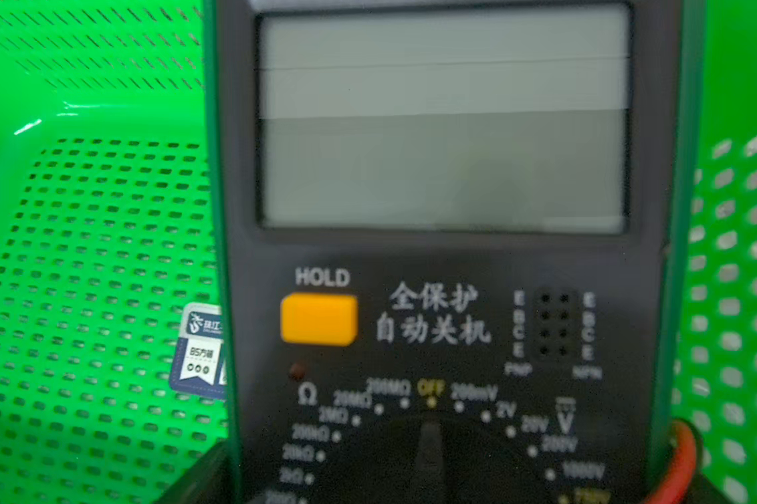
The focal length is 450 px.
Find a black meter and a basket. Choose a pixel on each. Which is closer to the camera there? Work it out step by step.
Black meter: pixel (457, 48), depth ≈ 7.5 cm
Basket: pixel (21, 243), depth ≈ 22.0 cm
Comparison: 7.5 < 22.0
Closer to the camera: black meter
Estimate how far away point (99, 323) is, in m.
0.20
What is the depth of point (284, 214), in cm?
7.9
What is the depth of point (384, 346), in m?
0.08
